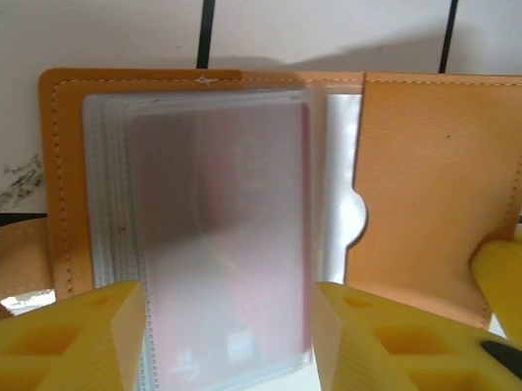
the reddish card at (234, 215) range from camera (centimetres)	11
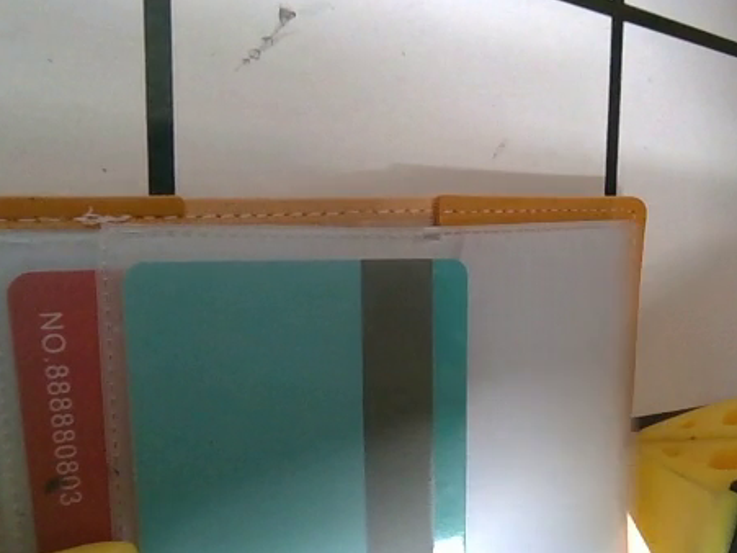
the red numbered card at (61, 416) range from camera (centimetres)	9
